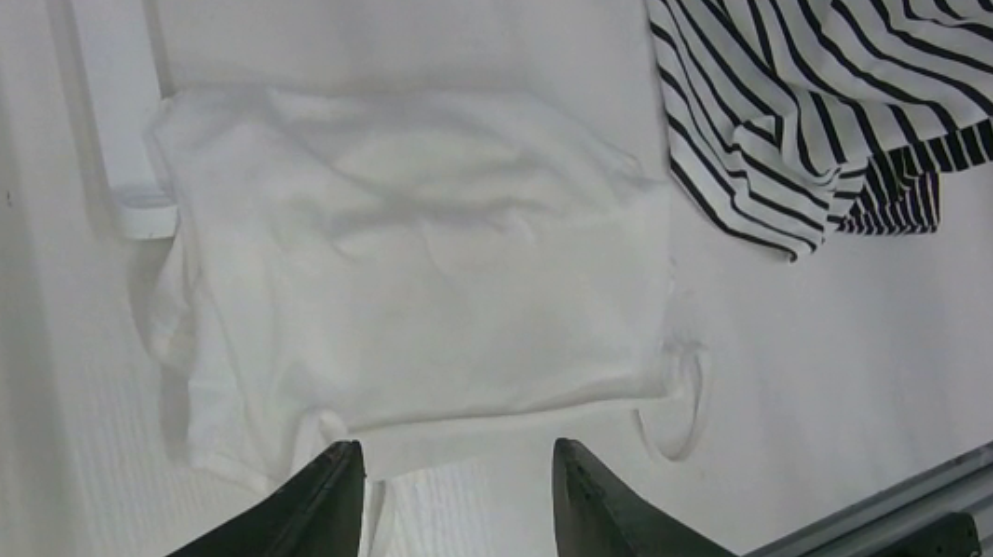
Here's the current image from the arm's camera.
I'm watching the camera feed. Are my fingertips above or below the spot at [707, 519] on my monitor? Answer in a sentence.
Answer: The fingertips appear above the spot at [707, 519] in the camera image.
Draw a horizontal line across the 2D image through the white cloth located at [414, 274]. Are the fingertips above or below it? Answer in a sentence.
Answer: The fingertips appear below the white cloth located at [414, 274] in the 2D image.
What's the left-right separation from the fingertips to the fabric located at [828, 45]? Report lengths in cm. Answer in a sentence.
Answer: Measured left/right from the fingertips, the fabric located at [828, 45] sits 22cm to the right.
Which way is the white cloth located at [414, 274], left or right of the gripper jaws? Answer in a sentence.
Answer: To line up with the white cloth located at [414, 274], the gripper must shift left.
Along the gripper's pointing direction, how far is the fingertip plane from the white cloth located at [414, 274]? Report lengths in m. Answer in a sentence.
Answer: Counting only the direction the gripper points, the white cloth located at [414, 274] is ahead of the jaw tips by 0.19m.
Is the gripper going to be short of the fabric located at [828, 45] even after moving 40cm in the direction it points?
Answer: No
